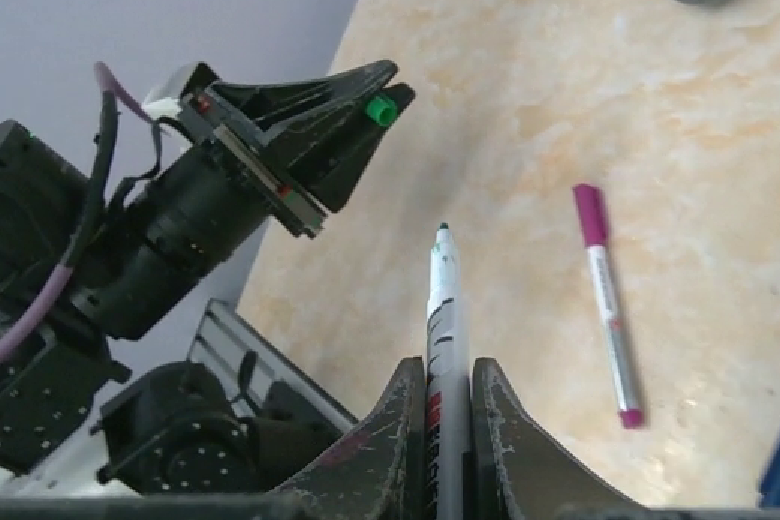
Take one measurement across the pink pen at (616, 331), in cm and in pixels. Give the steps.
Actual span ~ 13.8 cm
Edge pixels: (586, 184), (636, 427)
Span in pixels = sqrt((636 - 586)**2 + (427 - 184)**2) = 248 px
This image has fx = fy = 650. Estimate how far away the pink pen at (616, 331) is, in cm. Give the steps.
Depth = focal length * actual span / span in pixels = 650 * 13.8 / 248 = 36.2 cm
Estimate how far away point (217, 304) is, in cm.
70.9
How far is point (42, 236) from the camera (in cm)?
30.6
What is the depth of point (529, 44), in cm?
45.6
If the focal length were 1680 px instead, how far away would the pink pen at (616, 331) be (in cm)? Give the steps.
Depth = focal length * actual span / span in pixels = 1680 * 13.8 / 248 = 93.5 cm
